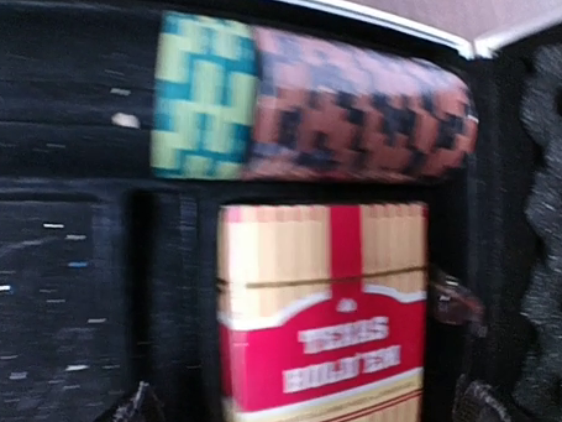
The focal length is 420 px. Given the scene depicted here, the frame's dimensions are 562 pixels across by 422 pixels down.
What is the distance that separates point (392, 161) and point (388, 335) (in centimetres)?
5.4

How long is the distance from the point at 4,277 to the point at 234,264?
6.3cm

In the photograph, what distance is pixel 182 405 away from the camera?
0.115m

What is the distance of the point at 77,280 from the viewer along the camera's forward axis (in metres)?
0.103

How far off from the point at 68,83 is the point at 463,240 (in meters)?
0.126

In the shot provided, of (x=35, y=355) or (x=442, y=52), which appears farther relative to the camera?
(x=442, y=52)

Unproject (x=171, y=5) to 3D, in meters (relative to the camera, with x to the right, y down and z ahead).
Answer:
(-0.028, -0.050, 0.093)

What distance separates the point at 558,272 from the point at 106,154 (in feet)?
0.469

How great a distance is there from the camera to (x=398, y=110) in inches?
4.01

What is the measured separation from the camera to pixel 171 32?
0.256ft

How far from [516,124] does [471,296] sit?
6.1cm

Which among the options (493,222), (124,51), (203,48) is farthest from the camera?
(493,222)

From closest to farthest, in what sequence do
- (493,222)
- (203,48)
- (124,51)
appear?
(203,48) < (124,51) < (493,222)

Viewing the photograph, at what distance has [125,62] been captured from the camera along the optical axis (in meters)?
0.104

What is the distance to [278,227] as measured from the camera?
0.108 m

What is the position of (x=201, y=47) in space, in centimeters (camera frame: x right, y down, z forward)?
(-1.6, -3.3, 8.0)

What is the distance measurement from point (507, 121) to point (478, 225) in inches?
1.48

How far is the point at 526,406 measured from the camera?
0.410 feet

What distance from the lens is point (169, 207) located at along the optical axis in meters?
0.113

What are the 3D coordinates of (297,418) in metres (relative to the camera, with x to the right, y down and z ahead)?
(0.004, 0.059, 0.110)

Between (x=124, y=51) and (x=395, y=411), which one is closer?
(x=124, y=51)

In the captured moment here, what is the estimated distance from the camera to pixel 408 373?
127mm
